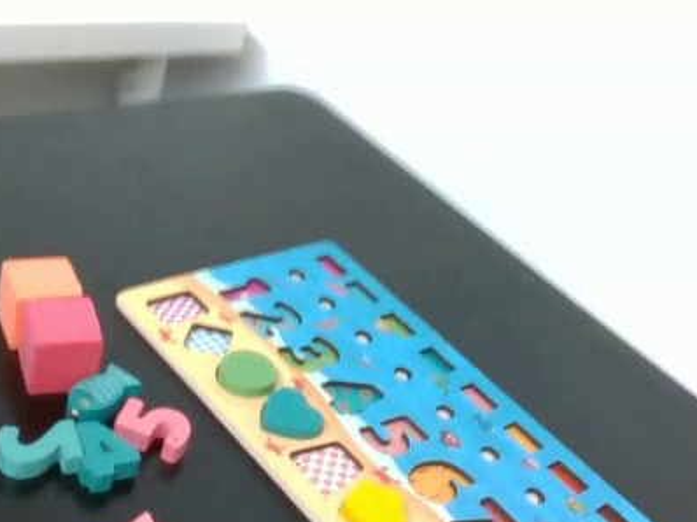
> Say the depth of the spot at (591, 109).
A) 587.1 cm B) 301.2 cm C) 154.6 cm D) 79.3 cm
D) 79.3 cm
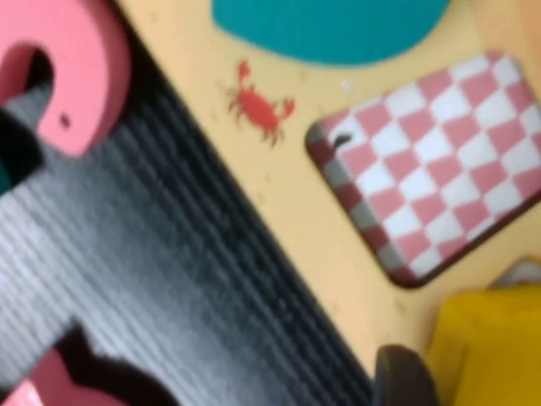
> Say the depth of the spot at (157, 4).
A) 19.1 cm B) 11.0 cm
B) 11.0 cm
